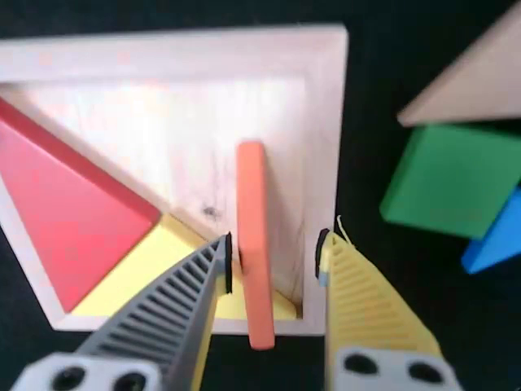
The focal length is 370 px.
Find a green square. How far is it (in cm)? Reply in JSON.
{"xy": [458, 173], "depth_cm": 12.7}
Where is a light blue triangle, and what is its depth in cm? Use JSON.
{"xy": [500, 244], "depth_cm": 14.1}
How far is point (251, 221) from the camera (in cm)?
12.9
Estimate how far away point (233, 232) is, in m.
0.154
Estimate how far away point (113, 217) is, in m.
0.149
